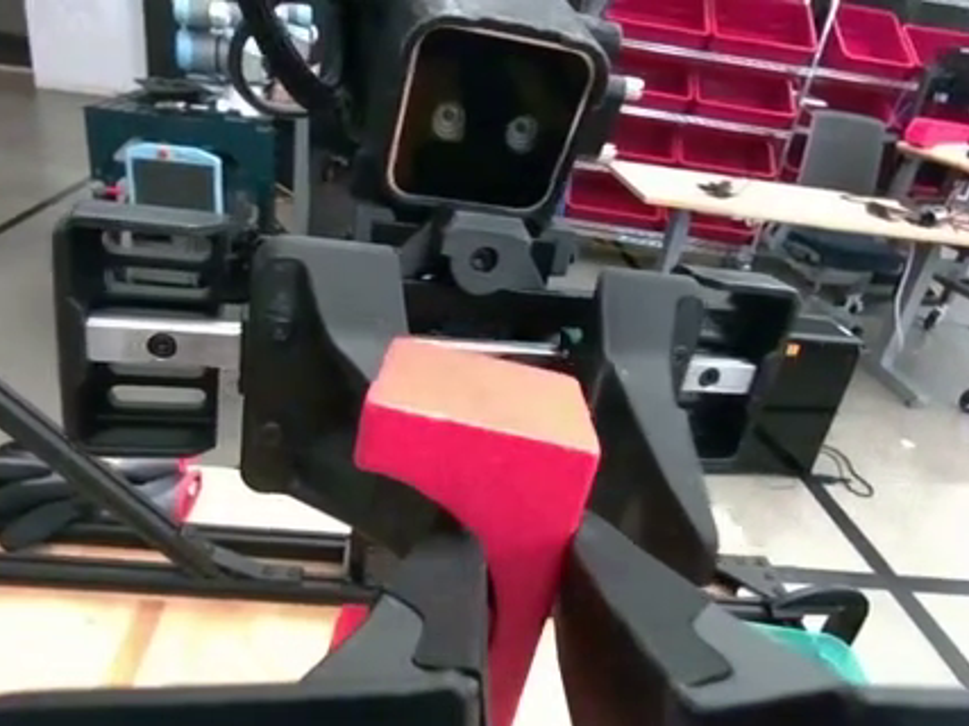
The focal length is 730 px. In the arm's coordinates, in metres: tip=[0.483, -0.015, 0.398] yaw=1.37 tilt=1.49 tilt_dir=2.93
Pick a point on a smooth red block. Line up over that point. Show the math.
Smooth red block: pixel (479, 434)
Spot straight below the gripper: (526, 535)
Error right in the picture: about -0.010 m
Error up in the picture: about -0.011 m, ignoring height (the point only appears above the landing spot because of the viewpoint)
Picture right, in the arm's axes = (cos(yaw), sin(yaw)) = (cos(1.37), sin(1.37)) = (0.199, 0.980)
Picture up, in the arm's axes = (-sin(yaw), cos(yaw)) = (-0.980, 0.199)
Move = error right * picture right + error up * picture up = -0.010 * (0.199, 0.980) + (-0.011) * (-0.980, 0.199) = (0.009, -0.012) m
New position = tip + move = (0.483, -0.015) + (0.009, -0.012) = (0.492, -0.027) m
Length of the move = sqrt(0.009^2 + (-0.012)^2) = 0.015 m
Lined up before the move (within 0.02 m)? 0.015 < 0.02, so yes
